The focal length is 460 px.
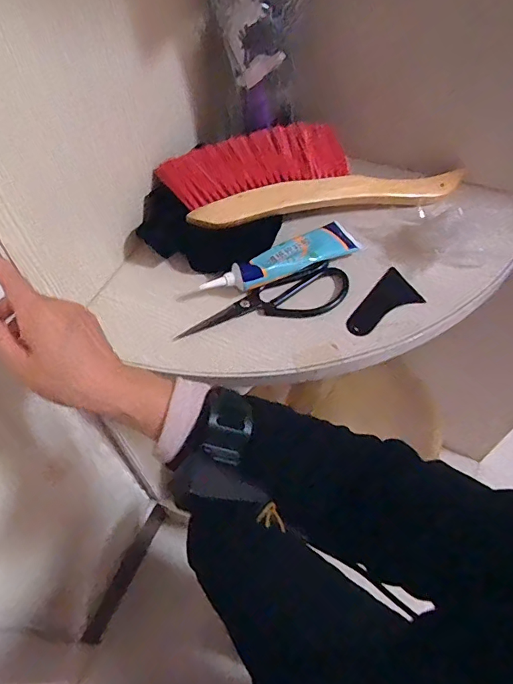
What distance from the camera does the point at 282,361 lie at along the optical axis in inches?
18.01

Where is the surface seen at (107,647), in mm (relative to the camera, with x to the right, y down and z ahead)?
(-277, 560, 923)

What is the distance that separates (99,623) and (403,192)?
2.962ft

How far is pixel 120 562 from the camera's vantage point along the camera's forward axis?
0.890 meters

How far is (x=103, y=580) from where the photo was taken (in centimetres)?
87.1

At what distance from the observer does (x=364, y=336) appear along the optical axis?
47.0cm

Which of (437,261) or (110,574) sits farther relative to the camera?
(110,574)

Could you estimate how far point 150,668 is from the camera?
0.939 metres

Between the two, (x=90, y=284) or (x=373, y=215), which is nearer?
(x=90, y=284)

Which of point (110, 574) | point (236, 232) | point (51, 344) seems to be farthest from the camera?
point (110, 574)

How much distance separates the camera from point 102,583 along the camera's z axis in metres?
0.871

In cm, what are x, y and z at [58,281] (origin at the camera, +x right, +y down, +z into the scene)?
(-20.8, -6.4, 47.4)

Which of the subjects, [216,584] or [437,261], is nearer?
[437,261]

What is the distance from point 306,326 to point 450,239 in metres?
0.186

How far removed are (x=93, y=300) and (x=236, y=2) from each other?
34.1 cm

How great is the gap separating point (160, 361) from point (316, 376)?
6.13 inches

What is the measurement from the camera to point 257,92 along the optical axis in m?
0.508

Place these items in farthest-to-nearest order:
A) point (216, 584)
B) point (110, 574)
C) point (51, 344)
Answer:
point (110, 574)
point (216, 584)
point (51, 344)

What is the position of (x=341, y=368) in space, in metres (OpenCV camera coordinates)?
(0.082, 0.024, 0.457)

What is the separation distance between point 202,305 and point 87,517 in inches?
19.37

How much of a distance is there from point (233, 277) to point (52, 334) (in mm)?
202

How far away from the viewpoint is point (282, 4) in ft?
1.375

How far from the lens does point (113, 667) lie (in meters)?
0.913
